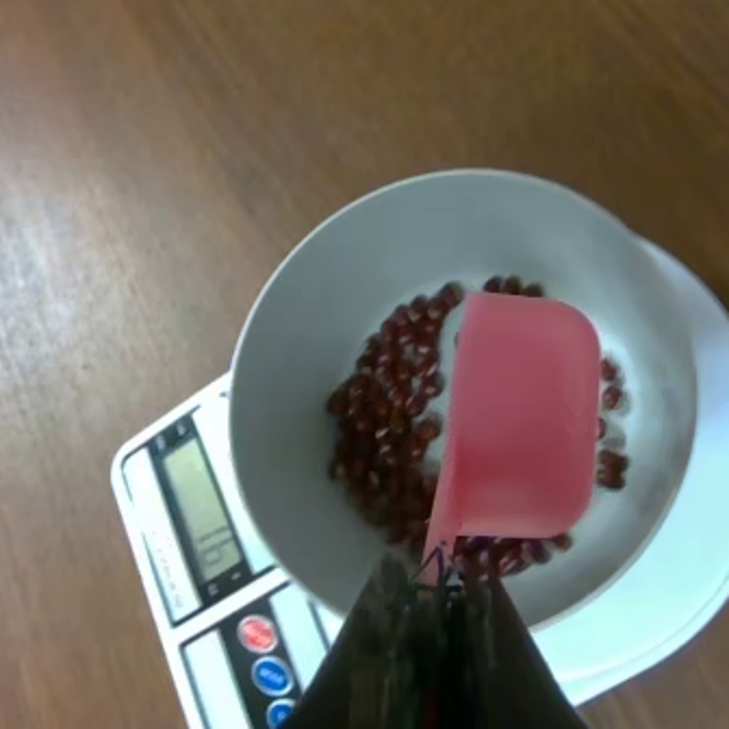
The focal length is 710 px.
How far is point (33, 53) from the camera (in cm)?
37.4
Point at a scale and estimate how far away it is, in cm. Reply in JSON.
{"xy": [248, 634], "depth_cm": 23.9}
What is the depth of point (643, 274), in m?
0.18
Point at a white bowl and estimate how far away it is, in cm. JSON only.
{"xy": [461, 224], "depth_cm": 20.7}
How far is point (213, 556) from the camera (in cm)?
25.0
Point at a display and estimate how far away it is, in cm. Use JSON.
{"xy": [215, 547], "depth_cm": 25.1}
